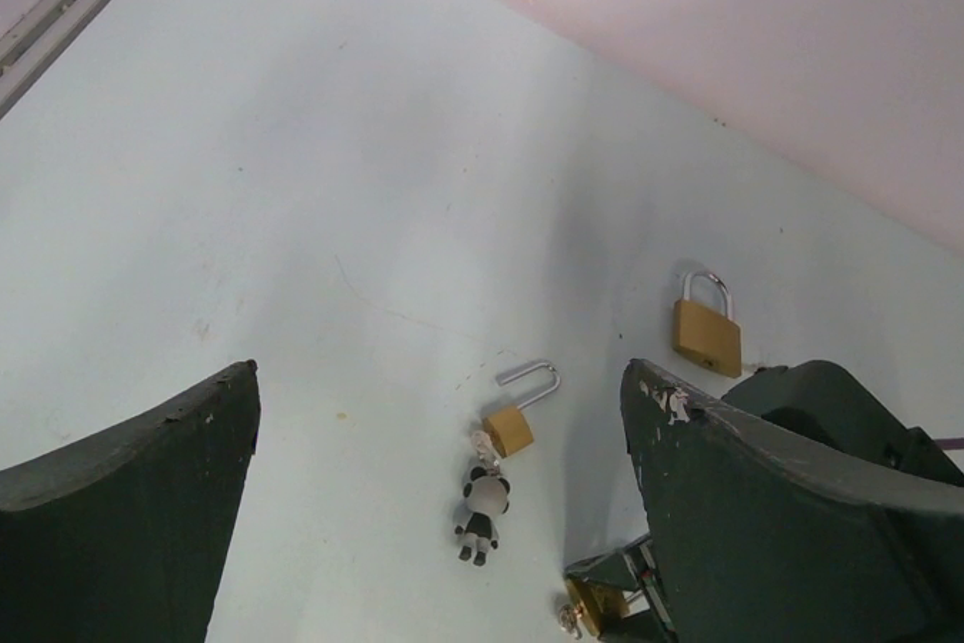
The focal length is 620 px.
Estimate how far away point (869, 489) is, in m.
0.072
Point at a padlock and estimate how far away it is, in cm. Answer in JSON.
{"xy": [704, 329], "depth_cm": 52.6}
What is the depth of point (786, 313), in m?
0.602
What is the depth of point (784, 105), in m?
0.685
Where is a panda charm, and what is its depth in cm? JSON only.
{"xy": [484, 492], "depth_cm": 38.8}
